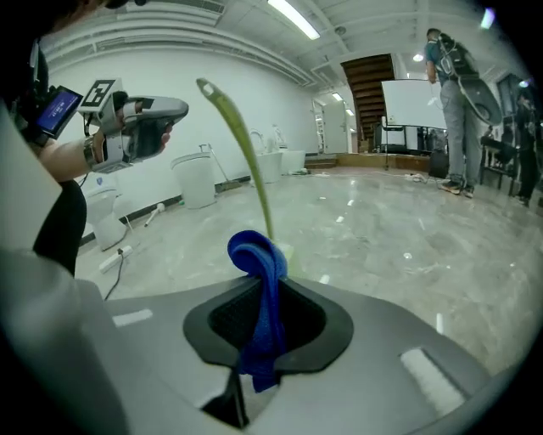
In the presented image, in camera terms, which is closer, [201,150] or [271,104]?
[201,150]

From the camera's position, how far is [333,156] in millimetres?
2725

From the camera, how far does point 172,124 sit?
16.7 centimetres

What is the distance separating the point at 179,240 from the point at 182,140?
5.138 feet

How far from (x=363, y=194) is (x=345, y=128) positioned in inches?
168.93

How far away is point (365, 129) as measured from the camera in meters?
3.356

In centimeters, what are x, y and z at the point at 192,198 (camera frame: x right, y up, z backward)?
(-69.8, 12.8, -100.7)

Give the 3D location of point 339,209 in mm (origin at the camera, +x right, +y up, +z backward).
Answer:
(361, 20, -639)

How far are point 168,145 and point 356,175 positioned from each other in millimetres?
2475

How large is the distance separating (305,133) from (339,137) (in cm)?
154.4

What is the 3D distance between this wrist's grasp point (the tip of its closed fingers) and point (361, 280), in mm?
292

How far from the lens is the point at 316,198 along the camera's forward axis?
0.846m

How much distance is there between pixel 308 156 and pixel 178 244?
11.928 feet

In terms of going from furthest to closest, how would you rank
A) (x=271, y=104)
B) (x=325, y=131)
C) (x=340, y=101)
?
(x=325, y=131), (x=340, y=101), (x=271, y=104)

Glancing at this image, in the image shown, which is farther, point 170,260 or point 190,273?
point 170,260

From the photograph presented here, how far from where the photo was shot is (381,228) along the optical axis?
0.417m

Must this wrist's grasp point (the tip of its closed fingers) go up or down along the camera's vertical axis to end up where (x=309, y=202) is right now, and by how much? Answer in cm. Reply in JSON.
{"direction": "up", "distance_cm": 12.0}

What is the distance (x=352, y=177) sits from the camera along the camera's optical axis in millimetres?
1330

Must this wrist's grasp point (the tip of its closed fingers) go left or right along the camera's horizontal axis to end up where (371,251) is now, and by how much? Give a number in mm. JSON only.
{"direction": "right", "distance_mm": 316}

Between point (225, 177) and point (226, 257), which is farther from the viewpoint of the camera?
point (225, 177)

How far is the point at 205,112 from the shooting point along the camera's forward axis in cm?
147.4

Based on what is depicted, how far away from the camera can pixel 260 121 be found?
2.179 meters

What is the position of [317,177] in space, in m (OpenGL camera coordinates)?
(0.573, 0.444, -1.538)

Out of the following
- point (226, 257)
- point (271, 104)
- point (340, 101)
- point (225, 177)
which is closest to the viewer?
point (226, 257)

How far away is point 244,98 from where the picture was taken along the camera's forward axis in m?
1.825

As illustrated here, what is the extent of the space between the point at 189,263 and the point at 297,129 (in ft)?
11.999

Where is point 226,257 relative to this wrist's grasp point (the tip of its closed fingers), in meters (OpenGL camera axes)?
(-0.154, -0.102, -0.310)
